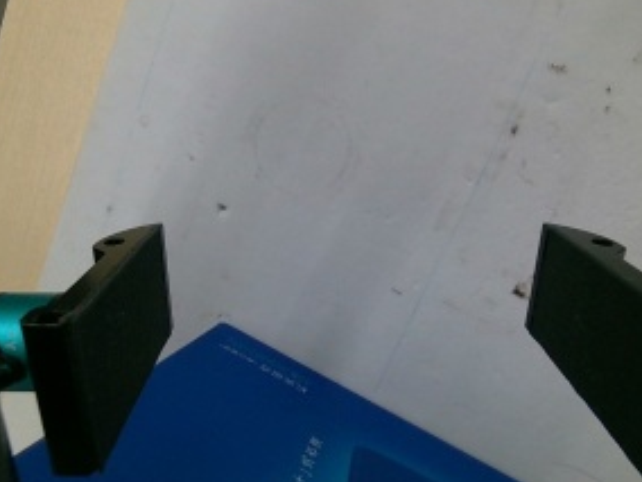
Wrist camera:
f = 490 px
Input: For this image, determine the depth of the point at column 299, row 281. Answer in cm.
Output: 25.9 cm, roughly.
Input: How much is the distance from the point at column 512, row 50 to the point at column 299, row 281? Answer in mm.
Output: About 150 mm apart.
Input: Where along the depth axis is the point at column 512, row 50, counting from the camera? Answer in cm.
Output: 22.5 cm or so.
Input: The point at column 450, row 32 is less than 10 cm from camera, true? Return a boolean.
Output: False
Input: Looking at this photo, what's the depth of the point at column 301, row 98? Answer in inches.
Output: Maybe 9.7 in.
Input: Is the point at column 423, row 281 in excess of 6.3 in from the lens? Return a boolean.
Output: True
